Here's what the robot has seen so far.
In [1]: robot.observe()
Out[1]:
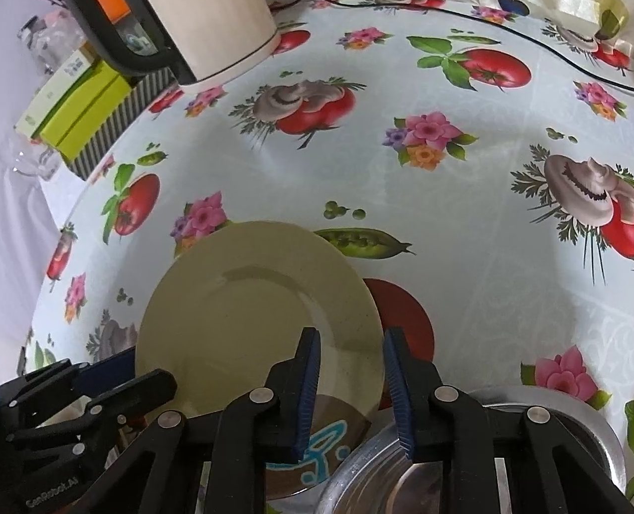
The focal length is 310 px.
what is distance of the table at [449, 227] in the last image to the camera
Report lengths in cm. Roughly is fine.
15

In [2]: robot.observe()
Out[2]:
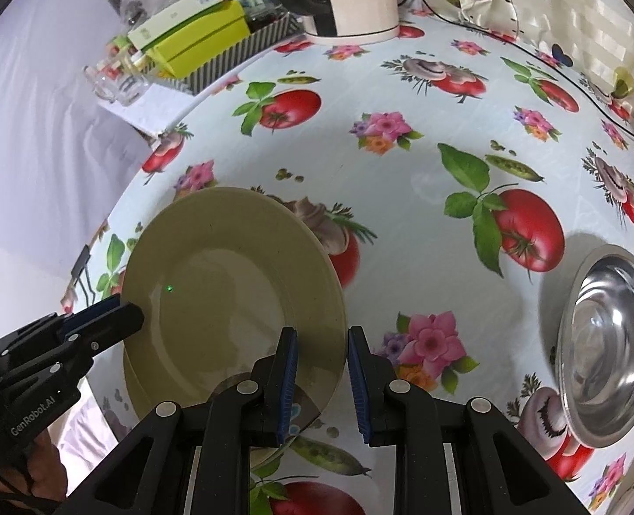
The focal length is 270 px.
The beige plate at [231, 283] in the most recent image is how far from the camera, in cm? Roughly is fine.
14

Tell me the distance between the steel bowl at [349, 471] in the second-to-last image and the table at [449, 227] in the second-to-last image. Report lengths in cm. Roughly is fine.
13

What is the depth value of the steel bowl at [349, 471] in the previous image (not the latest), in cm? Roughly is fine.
9

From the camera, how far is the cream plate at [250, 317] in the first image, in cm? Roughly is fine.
15

